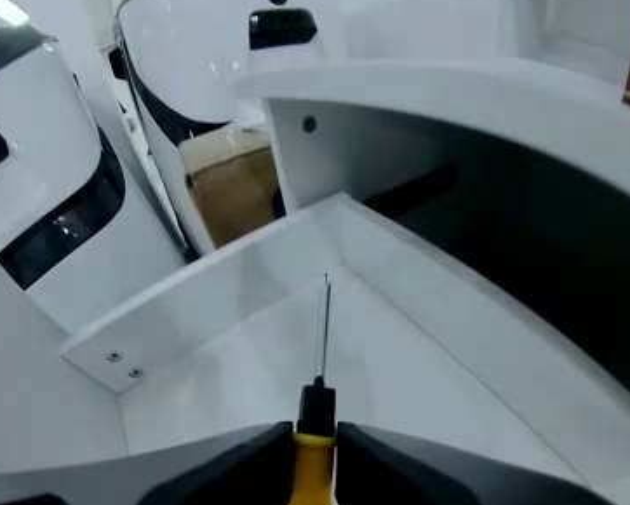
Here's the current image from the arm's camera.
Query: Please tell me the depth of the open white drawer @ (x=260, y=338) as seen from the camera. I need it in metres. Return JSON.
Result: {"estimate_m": 0.238}
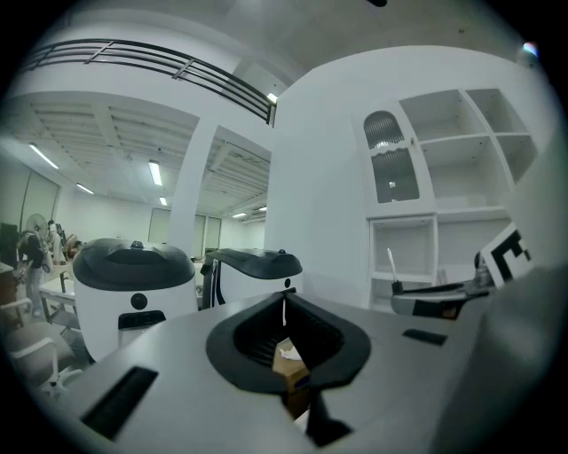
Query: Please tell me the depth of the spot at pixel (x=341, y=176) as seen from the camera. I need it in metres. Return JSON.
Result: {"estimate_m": 0.990}
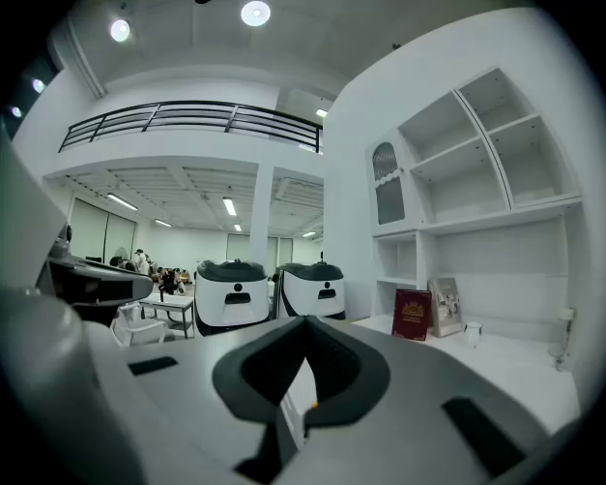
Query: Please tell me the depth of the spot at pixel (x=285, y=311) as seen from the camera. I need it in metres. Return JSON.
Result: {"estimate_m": 1.190}
